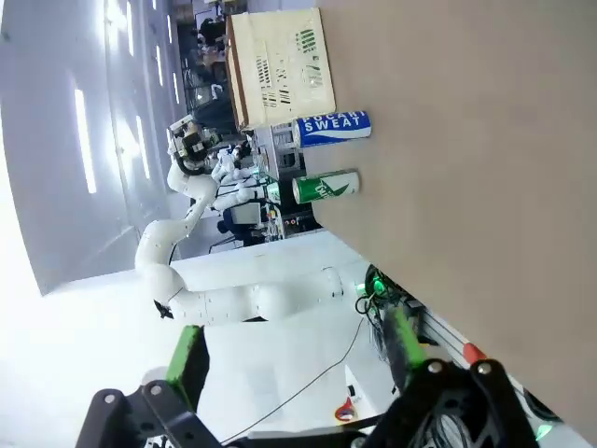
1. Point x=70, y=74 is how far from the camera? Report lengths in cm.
239.3 centimetres.
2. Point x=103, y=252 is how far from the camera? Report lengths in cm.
291.5 centimetres.
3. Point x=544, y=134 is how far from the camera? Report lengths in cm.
22.7 centimetres.
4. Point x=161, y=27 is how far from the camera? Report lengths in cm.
520.0 centimetres.
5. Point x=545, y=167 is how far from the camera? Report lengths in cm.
23.4 centimetres.
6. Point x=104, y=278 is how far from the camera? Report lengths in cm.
195.4 centimetres.
